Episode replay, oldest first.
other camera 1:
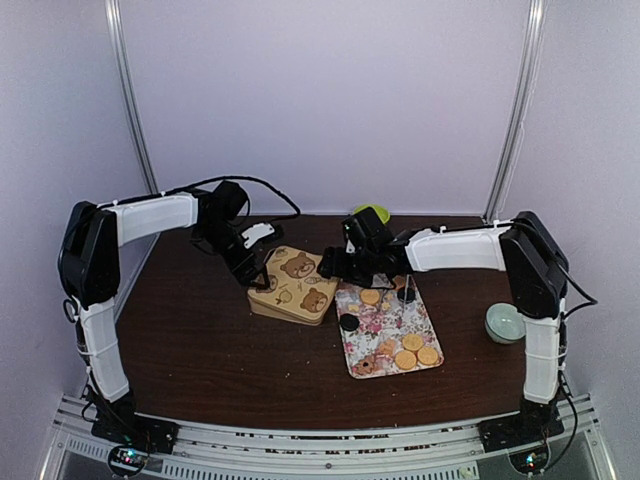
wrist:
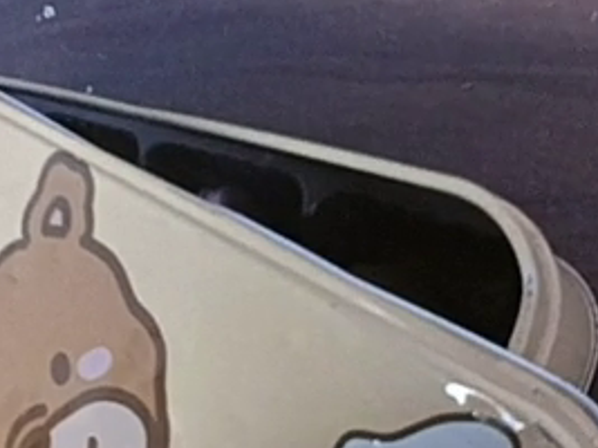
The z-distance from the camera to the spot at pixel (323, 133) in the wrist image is 202mm.
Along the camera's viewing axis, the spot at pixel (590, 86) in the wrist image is 166mm out.
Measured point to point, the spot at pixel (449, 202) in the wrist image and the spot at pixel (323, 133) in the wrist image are 86mm apart.
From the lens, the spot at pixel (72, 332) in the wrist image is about 129mm away.
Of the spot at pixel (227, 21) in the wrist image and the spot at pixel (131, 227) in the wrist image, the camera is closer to the spot at pixel (131, 227) in the wrist image.
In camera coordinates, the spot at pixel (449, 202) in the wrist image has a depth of 120mm.
